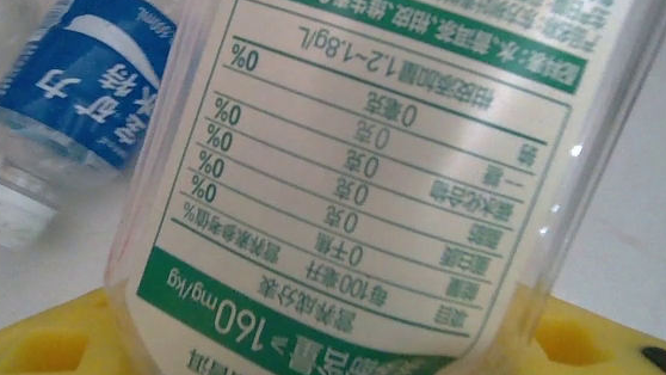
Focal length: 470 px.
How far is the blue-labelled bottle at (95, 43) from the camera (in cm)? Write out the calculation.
Real span ≈ 5.5 cm
Opposite edges: (45, 17), (160, 78)
Span in the image = √((160 − 45)² + (78 − 17)²) = 130 px
Depth = focal length × real span ÷ span in the image = 470 × 5.5 ÷ 130 = 19.9 cm
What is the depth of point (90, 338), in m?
0.07
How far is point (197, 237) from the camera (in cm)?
6.3
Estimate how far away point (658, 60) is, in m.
0.29
